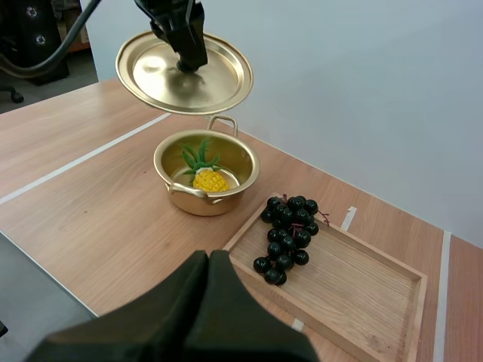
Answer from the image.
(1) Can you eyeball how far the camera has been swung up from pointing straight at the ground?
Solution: 48 deg.
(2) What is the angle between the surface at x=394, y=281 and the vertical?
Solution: 89 deg.
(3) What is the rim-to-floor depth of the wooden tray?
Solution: 1.6 centimetres.
